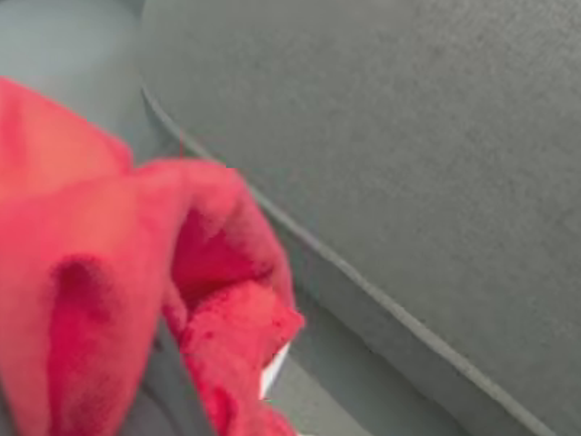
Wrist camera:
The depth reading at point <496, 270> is 37.6 centimeters.
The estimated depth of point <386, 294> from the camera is 42.6 centimeters.
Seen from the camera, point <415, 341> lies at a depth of 43.4 centimeters.
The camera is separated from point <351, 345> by 54.8 centimeters.
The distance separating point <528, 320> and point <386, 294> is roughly 7.2 centimeters.
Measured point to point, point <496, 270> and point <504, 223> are 2.6 centimeters apart.
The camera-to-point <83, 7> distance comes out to 68.0 centimeters.
